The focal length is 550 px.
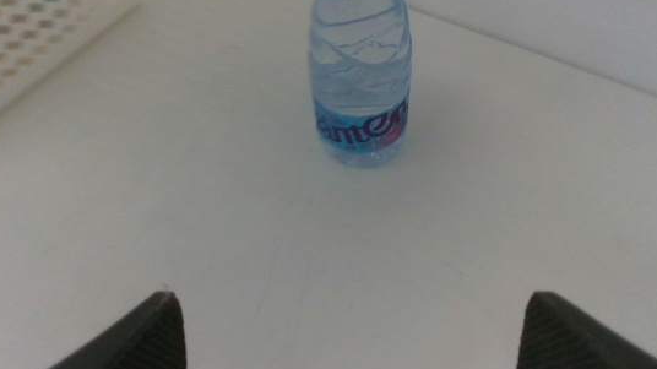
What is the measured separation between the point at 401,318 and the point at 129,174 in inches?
8.95

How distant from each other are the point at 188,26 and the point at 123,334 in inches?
17.98

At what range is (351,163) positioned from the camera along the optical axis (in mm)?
409

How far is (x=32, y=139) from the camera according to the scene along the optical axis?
44.1 centimetres

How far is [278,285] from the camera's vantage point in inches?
14.30

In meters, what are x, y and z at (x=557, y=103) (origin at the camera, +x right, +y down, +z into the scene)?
(0.182, -0.064, 0.445)

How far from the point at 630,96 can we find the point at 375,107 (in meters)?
0.231

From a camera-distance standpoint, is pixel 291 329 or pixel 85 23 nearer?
pixel 291 329

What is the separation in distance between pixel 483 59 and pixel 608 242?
183 millimetres

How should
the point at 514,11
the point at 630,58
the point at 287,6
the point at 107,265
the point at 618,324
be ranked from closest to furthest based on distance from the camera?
1. the point at 618,324
2. the point at 107,265
3. the point at 630,58
4. the point at 514,11
5. the point at 287,6

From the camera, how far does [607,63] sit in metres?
0.450

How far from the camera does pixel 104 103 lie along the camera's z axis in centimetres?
45.9

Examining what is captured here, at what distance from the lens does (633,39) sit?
422 millimetres

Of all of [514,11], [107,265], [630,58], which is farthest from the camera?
[514,11]

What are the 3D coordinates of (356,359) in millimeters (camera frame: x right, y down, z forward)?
(17, 106, 336)

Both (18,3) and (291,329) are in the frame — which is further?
(18,3)

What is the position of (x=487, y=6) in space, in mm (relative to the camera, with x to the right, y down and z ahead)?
(136, -152, 478)

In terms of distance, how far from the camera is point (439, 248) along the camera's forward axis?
376mm

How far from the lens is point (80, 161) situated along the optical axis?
42.8 cm

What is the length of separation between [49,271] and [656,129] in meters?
0.454

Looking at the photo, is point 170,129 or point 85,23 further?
point 85,23

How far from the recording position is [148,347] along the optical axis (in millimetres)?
97

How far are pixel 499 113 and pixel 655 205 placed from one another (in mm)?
126
